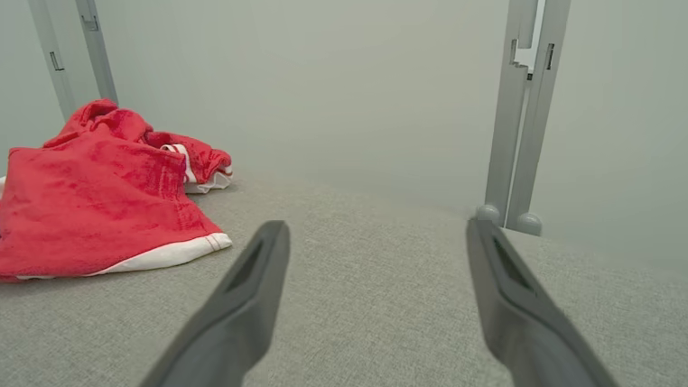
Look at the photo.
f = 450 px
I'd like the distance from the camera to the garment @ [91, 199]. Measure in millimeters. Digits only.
391
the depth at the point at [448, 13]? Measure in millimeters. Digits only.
659
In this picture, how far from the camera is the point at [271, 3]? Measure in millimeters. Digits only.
825
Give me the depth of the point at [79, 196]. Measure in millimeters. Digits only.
391
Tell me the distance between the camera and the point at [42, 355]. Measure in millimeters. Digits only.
290
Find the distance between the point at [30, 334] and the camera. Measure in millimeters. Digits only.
309
